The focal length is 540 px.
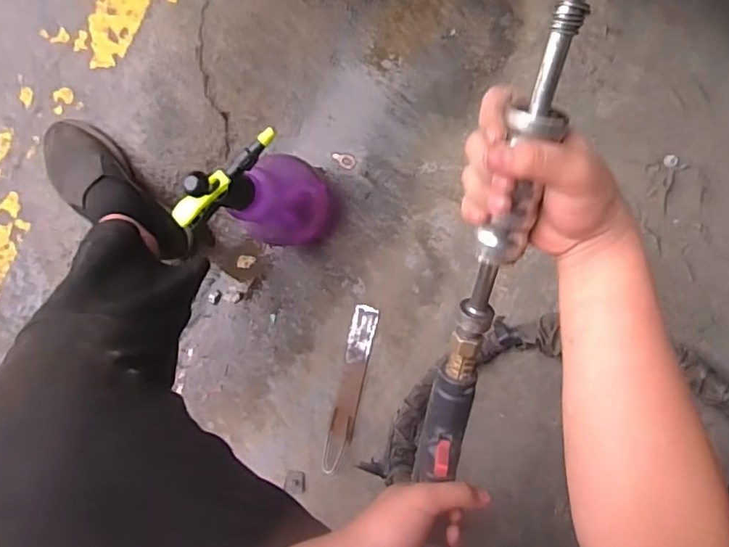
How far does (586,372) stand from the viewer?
38.9 cm

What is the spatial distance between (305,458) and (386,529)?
1.504 feet

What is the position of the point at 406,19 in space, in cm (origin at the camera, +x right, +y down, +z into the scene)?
(6.6, -39.4, 84.1)

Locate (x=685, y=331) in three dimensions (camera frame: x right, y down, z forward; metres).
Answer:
(0.448, 0.081, 0.721)

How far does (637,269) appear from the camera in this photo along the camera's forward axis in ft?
1.280

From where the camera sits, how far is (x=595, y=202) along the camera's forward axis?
14.51 inches

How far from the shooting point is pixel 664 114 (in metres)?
0.710

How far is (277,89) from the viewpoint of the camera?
88.4 cm

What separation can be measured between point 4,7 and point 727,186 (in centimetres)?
113.3

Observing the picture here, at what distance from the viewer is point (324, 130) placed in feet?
2.880

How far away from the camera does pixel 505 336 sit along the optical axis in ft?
2.435

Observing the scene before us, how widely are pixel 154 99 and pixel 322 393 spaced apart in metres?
0.535

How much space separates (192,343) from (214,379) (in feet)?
0.236

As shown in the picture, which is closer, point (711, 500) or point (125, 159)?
point (711, 500)

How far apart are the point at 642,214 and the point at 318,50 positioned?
0.549 metres

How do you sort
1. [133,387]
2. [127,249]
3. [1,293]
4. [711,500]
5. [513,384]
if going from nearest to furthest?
[711,500] < [133,387] < [127,249] < [513,384] < [1,293]

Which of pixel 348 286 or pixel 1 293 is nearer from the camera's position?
pixel 348 286

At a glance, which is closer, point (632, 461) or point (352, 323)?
point (632, 461)

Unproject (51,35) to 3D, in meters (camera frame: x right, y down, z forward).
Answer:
(-0.497, -0.380, 0.916)

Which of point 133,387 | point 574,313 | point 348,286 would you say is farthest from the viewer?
point 348,286

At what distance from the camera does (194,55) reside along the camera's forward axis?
878mm

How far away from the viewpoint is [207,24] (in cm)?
87.0

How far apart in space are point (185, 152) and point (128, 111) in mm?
110
